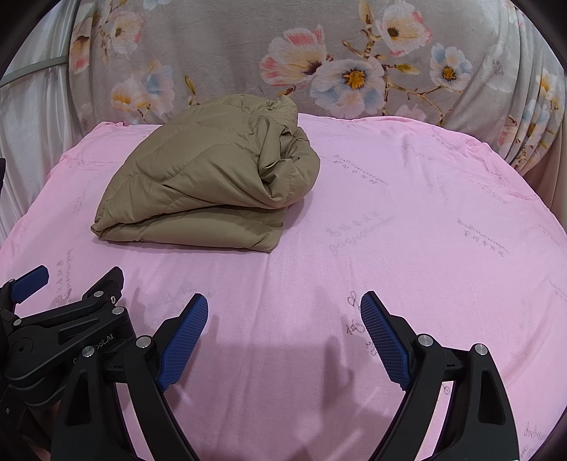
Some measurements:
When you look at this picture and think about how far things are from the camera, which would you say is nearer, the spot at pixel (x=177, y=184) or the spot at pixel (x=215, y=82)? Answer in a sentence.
Between the spot at pixel (x=177, y=184) and the spot at pixel (x=215, y=82), the one that comes first in depth is the spot at pixel (x=177, y=184).
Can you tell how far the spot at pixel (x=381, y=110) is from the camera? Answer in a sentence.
The distance from the camera to the spot at pixel (x=381, y=110) is 52.5 centimetres.
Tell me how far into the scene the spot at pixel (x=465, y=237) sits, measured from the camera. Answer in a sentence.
The spot at pixel (x=465, y=237) is at a depth of 20.8 centimetres.
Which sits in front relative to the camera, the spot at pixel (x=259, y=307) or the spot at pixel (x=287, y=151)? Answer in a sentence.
Between the spot at pixel (x=259, y=307) and the spot at pixel (x=287, y=151), the one that comes first in depth is the spot at pixel (x=259, y=307).
